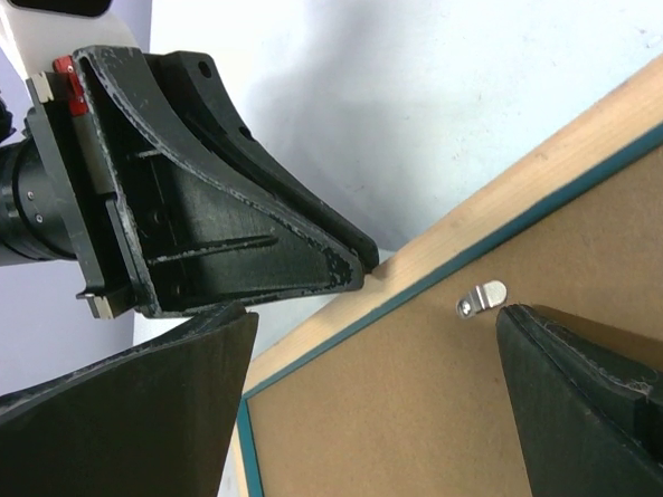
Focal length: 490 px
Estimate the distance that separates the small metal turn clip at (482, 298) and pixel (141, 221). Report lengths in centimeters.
12.3
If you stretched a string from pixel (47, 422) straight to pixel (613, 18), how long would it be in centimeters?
16.1
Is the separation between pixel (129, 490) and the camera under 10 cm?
yep
